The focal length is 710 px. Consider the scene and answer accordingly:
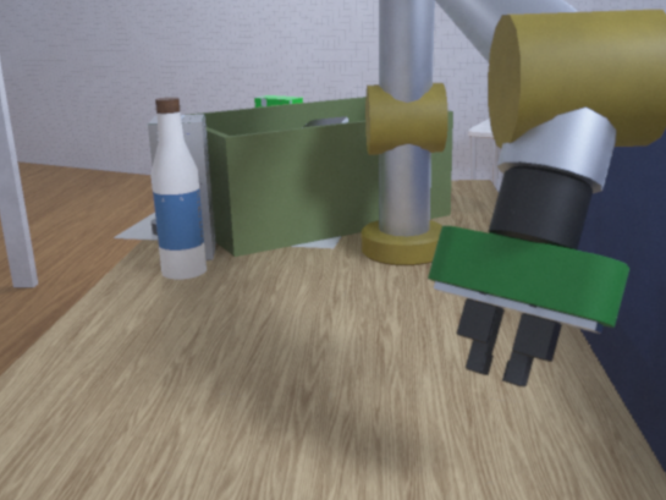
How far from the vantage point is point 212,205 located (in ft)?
3.376

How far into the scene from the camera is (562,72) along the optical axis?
44.3 centimetres

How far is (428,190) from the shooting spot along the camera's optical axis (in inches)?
37.73

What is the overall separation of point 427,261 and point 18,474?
576 mm

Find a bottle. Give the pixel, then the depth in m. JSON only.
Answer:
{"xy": [176, 197], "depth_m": 0.890}

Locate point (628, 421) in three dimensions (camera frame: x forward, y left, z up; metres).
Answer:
(0.591, -0.244, -0.141)

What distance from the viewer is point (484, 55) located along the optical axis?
56.5cm

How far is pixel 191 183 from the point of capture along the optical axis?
0.896 metres

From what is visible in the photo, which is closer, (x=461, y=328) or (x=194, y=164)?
(x=461, y=328)

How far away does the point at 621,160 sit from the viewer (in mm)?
973

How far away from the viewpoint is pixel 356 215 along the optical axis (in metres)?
1.079

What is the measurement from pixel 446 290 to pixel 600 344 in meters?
0.668

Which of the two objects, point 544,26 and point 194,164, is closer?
point 544,26

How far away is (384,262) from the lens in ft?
3.133

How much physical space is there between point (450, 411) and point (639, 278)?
42.4 cm

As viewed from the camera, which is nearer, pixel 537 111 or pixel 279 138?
pixel 537 111

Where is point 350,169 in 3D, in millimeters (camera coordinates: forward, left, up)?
(1051, -25, 120)

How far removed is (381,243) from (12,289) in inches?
83.44
